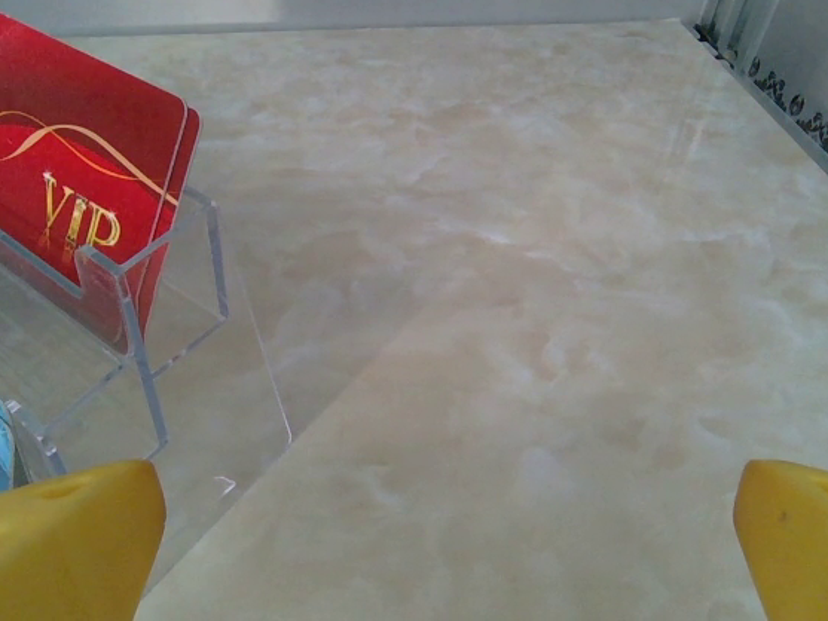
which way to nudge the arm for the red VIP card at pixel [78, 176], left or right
left
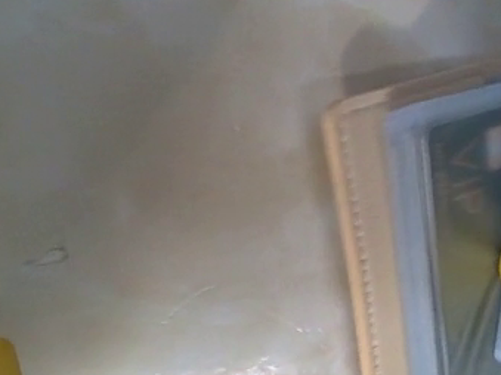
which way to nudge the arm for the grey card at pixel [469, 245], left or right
right
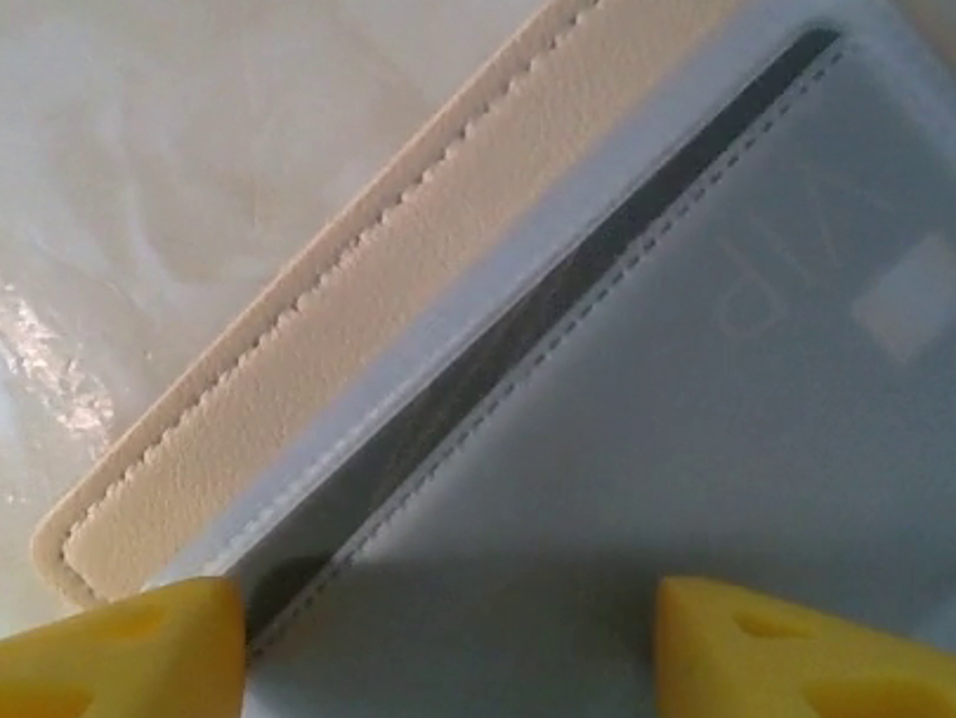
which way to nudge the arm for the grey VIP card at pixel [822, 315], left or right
right
